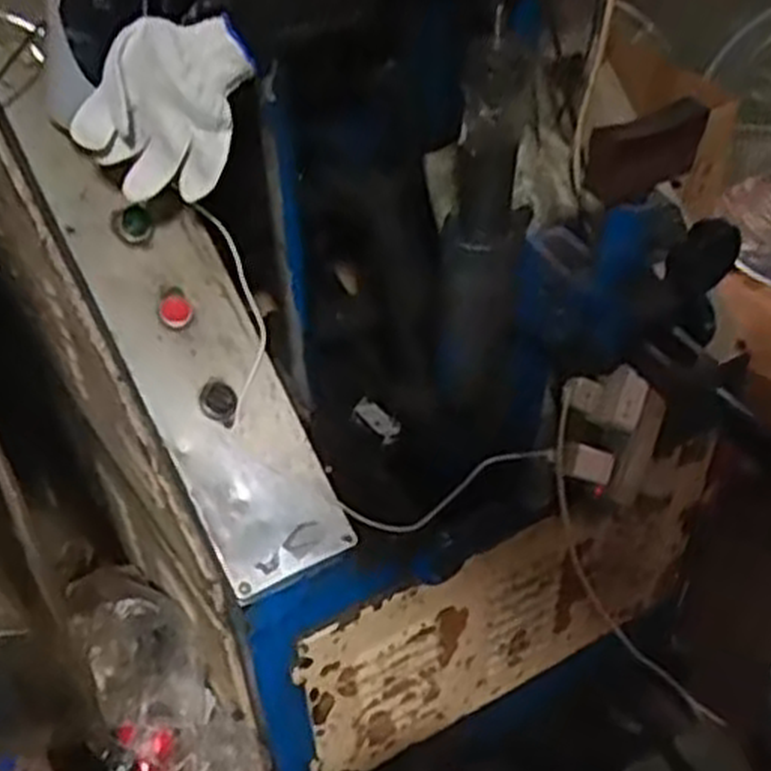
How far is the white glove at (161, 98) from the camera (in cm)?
72.6
